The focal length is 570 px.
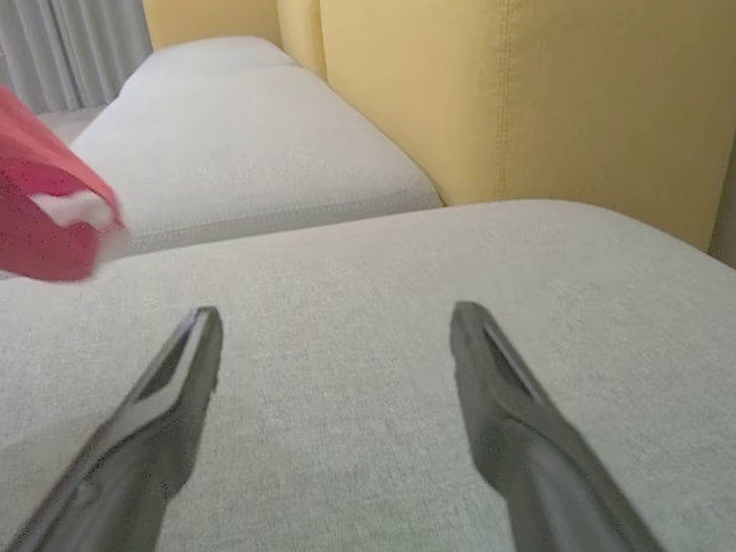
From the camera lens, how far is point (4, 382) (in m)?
0.29

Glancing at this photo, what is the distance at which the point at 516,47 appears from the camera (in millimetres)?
573

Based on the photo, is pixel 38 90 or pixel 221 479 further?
pixel 38 90

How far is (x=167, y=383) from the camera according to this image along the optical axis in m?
0.09

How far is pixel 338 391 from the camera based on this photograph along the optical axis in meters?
0.28

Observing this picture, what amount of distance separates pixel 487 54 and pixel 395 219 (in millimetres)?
227

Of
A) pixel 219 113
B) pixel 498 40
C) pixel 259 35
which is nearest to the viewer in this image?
pixel 498 40

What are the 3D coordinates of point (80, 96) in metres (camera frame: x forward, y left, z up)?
(3.444, 1.813, 1.133)

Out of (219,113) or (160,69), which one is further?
(160,69)

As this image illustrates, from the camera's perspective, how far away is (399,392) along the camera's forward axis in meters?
0.28

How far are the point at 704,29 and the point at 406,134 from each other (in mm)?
393

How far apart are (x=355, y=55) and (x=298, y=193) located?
2.040 feet

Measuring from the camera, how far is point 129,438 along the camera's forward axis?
0.245ft

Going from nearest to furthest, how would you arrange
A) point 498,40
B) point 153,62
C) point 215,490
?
point 215,490, point 498,40, point 153,62

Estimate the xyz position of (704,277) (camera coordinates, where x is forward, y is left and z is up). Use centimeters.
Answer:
(38.0, -21.7, -0.1)

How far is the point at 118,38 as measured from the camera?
3361 millimetres

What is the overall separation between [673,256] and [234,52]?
6.110ft

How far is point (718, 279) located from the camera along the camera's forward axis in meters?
0.38

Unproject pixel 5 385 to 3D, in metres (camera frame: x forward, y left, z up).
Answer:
(0.291, 0.196, -0.059)

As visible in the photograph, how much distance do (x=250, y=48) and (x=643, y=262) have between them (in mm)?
1992

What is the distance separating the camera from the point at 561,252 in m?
0.41

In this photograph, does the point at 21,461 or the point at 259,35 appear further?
the point at 259,35

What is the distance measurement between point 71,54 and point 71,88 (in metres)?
0.20
